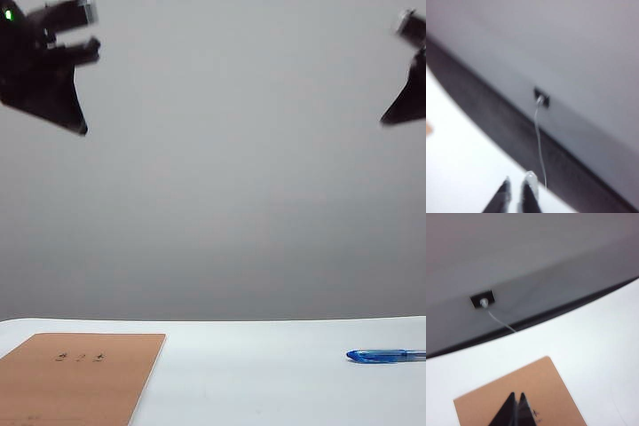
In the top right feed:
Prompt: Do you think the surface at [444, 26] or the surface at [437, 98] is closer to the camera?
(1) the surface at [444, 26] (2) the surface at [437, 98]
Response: (2)

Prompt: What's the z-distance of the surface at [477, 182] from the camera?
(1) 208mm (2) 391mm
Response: (2)

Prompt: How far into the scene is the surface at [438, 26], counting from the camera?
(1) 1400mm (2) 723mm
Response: (1)

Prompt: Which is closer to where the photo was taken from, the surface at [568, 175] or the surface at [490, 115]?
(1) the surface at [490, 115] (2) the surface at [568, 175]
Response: (2)

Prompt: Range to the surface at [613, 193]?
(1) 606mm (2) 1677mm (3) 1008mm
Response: (3)

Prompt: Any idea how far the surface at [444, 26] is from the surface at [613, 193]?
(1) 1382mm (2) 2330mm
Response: (1)

